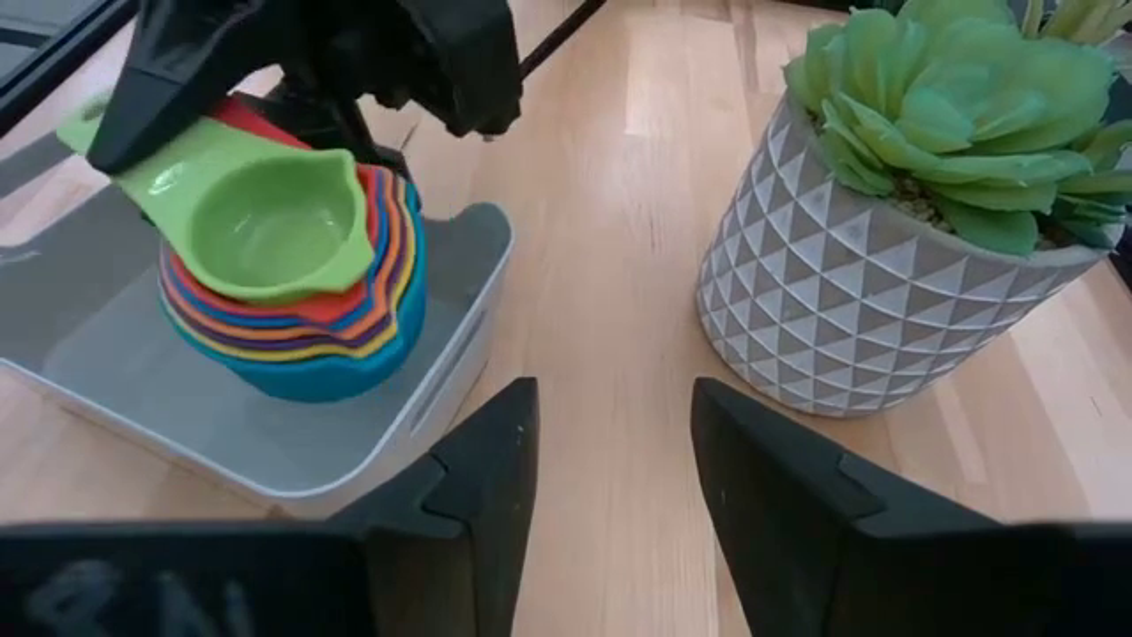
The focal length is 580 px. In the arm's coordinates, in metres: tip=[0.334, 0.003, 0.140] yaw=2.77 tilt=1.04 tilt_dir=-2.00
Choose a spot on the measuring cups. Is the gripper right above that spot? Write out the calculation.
Measuring cups: pixel (292, 283)
Where the gripper would land: (555, 593)
Gap right in the image ≈ -0.084 m
Gap up in the image ≈ 0.054 m
Image right, in the arm's axes = (cos(yaw), sin(yaw)) = (cos(2.77), sin(2.77)) = (-0.932, 0.363)
Image up, in the arm's axes = (-sin(yaw), cos(yaw)) = (-0.363, -0.932)
Move = gap right × image right + gap up × image up = -0.084 × (-0.932, 0.363) + 0.054 × (-0.363, -0.932) = (0.059, -0.081) m
New position = tip + move = (0.334, 0.003) + (0.059, -0.081) = (0.393, -0.078) m
Distance to move = √(0.059² + (-0.081)²) = 0.100 m
Lined up (within 0.02 m)? 0.100 ≥ 0.02, so no
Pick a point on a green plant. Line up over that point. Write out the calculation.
Green plant: pixel (964, 121)
Where the gripper would land: (555, 593)
Gap right in the image ≈ 0.116 m
Gap up in the image ≈ 0.107 m
Image right, in the arm's axes = (cos(yaw), sin(yaw)) = (cos(2.77), sin(2.77)) = (-0.932, 0.363)
Image up, in the arm's axes = (-sin(yaw), cos(yaw)) = (-0.363, -0.932)
Move = gap right × image right + gap up × image up = 0.116 × (-0.932, 0.363) + 0.107 × (-0.363, -0.932) = (-0.147, -0.058) m
New position = tip + move = (0.334, 0.003) + (-0.147, -0.058) = (0.187, -0.055) m
Distance to move = √((-0.147)² + (-0.058)²) = 0.158 m
Lined up to begin with (within 0.02 m)? 0.158 ≥ 0.02, so no
